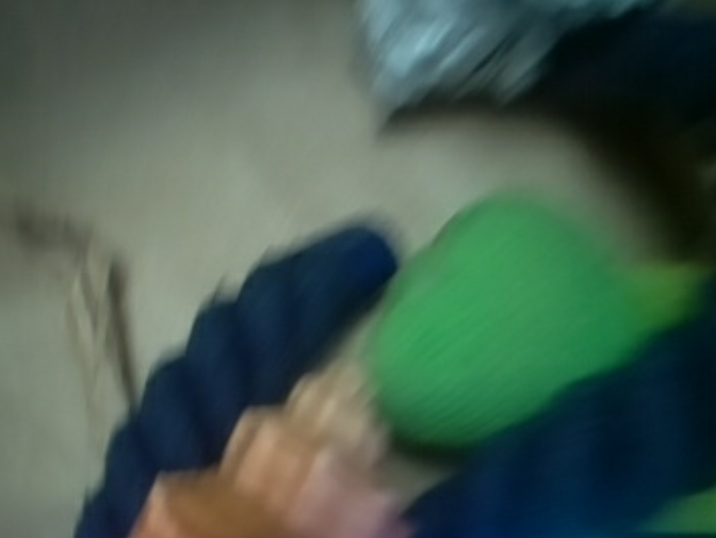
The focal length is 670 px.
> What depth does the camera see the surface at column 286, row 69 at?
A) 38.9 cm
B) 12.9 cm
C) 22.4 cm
B
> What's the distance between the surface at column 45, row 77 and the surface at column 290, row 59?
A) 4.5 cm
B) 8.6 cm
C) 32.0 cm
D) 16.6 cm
A
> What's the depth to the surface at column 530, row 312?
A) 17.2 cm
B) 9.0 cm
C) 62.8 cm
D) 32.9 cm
B
